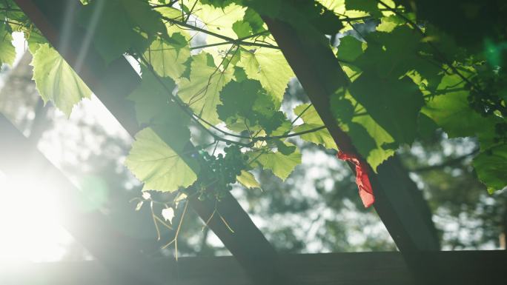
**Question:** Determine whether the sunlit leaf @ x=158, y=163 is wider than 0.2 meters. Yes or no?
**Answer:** No.

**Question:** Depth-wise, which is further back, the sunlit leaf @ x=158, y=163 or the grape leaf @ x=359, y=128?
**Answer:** The sunlit leaf.

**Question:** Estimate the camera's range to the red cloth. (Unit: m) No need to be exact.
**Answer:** Approx. 1.3 meters.

